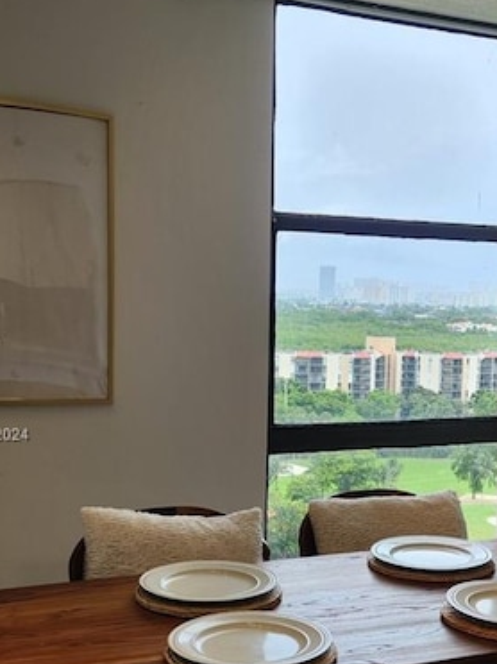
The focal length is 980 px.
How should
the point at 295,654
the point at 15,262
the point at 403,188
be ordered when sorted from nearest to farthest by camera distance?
the point at 295,654, the point at 15,262, the point at 403,188

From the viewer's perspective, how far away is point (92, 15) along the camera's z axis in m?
3.47

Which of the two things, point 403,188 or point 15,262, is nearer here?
point 15,262

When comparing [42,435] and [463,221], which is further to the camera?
[463,221]

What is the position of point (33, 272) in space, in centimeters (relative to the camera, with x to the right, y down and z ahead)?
(-70, -18, 340)

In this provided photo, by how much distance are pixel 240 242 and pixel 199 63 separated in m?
0.63

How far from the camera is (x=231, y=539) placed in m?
2.62

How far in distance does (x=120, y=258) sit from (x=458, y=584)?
1767 mm

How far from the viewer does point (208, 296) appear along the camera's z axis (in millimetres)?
3642

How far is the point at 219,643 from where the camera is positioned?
1894 mm

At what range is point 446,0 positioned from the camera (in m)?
3.73

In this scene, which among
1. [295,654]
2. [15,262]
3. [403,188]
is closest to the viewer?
[295,654]

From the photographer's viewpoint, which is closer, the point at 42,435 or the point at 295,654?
the point at 295,654

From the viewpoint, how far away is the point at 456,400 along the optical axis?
414cm

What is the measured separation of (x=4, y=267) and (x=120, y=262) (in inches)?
15.2

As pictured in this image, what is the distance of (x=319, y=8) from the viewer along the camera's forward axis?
12.4 ft

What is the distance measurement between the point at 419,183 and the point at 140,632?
2.52 m

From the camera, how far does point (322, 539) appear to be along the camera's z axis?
2.84 m

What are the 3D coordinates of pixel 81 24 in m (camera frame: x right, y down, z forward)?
(-0.54, -1.00, 3.46)

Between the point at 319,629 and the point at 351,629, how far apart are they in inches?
4.4

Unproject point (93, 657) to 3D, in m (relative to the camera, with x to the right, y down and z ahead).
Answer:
(-0.30, 0.63, 1.89)

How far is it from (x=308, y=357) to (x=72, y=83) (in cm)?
130

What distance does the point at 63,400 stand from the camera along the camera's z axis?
11.3 feet
